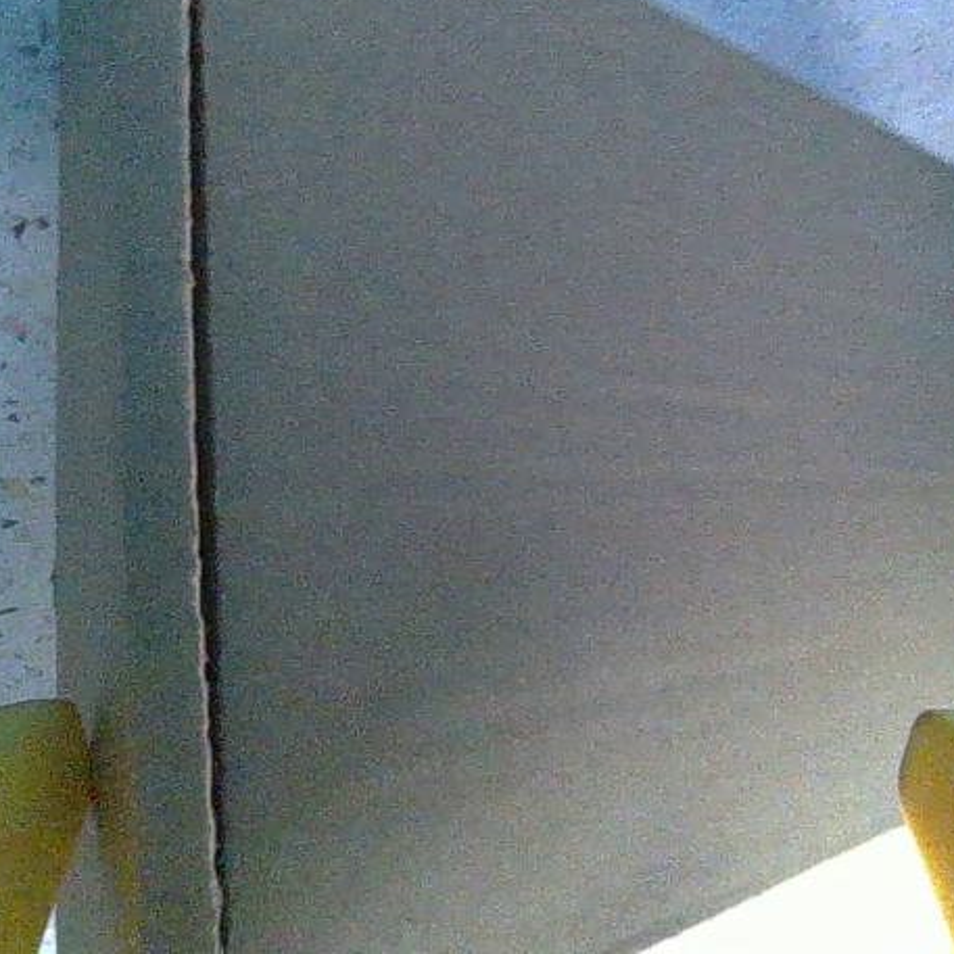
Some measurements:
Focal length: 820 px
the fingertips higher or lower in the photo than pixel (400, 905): Higher.
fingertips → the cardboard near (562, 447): 58 mm.
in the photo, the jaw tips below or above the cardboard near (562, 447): Below.
